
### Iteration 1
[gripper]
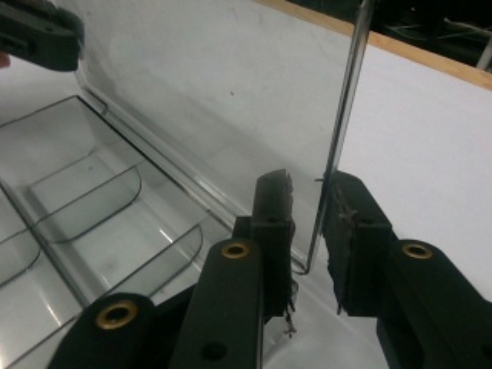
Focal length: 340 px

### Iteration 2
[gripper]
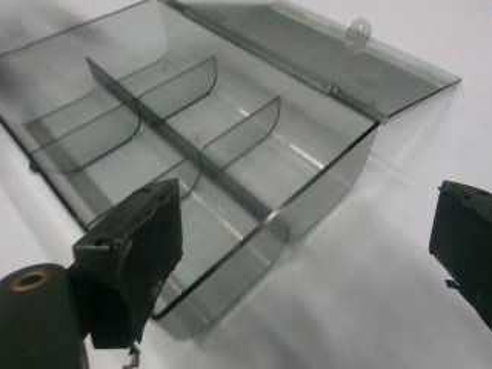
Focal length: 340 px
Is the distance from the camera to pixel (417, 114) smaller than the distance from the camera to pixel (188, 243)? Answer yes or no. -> no
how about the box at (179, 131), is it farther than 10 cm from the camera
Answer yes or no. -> yes
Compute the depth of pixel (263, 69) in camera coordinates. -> 18.9 cm
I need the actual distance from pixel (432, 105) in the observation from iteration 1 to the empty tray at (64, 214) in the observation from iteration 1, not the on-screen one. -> 28.0 cm
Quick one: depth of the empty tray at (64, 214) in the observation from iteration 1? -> 18.3 cm
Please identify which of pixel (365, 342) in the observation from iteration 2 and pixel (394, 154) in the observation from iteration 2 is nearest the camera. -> pixel (365, 342) in the observation from iteration 2
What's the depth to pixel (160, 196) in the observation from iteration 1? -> 20.6 cm
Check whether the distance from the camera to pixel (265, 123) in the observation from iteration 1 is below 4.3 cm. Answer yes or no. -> no
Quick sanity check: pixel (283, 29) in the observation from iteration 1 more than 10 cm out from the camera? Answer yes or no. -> no
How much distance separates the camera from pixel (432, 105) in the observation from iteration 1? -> 27.0 cm
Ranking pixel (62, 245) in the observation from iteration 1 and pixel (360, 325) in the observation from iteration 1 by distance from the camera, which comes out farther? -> pixel (62, 245) in the observation from iteration 1
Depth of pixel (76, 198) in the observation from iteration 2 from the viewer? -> 18.9 cm
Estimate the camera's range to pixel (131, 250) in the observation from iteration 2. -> 6.8 cm
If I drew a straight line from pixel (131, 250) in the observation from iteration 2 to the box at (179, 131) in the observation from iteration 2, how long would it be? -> 15.5 cm
